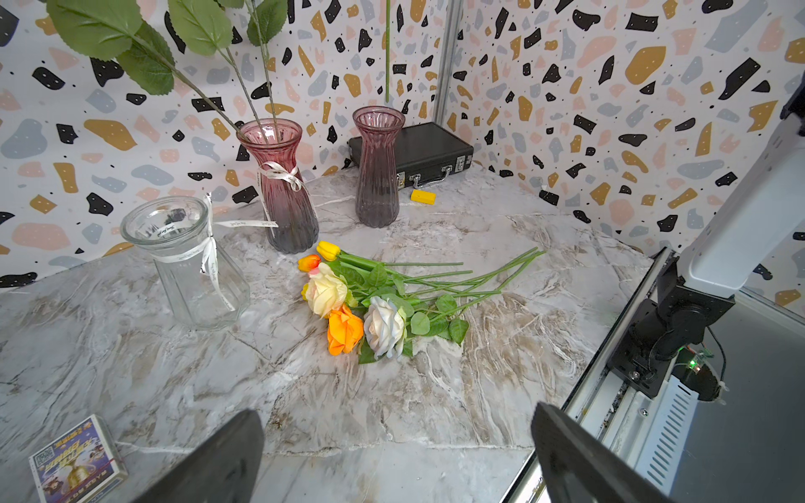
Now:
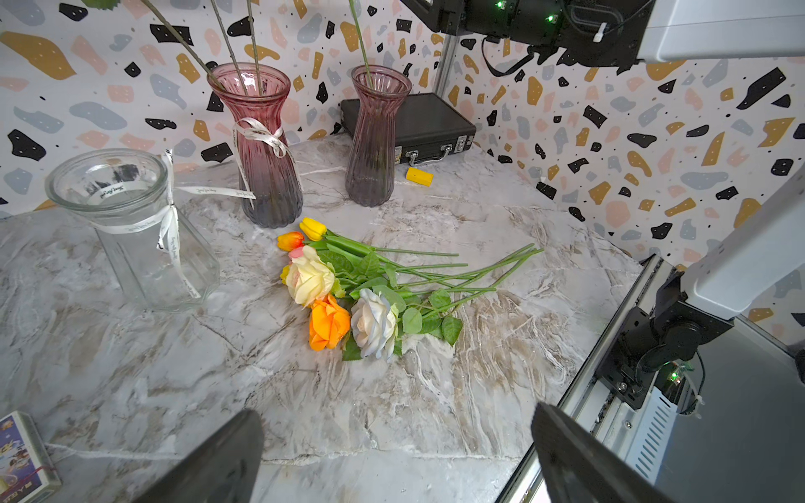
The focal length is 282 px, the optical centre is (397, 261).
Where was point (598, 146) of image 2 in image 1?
[592, 150]
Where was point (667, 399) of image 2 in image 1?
[687, 387]
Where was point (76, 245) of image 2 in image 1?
[135, 280]
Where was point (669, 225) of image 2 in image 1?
[675, 217]
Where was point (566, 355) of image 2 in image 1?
[575, 349]
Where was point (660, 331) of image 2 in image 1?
[665, 317]
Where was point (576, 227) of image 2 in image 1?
[580, 228]
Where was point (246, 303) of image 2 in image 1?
[273, 319]
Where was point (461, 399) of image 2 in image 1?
[471, 394]
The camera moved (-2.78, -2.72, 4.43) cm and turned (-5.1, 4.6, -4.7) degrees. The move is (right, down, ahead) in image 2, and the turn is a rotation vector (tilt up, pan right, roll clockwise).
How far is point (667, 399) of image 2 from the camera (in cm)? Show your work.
Same point in image 1: (687, 387)
Lens distortion: small, but non-square pixels can throw off triangulation
Estimated depth ~ 45.4 cm
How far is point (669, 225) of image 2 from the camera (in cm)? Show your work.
Same point in image 1: (675, 217)
Lens distortion: small
With the camera's turn undone = (675, 217) rotated by (5.1, -4.6, 4.7) degrees = (640, 216)
Shift in x = 640 - 669 = -29 px
Pixels from centre = 640 - 397 = 243 px
Depth = (focal length * move right - pixels from centre * move ahead) / shift = (282 * (-2.78) - 243 * 4.43) / (-29) = (-783.96 - 1076.49) / (-29) = -1860.45 / (-29) = 64.2 cm
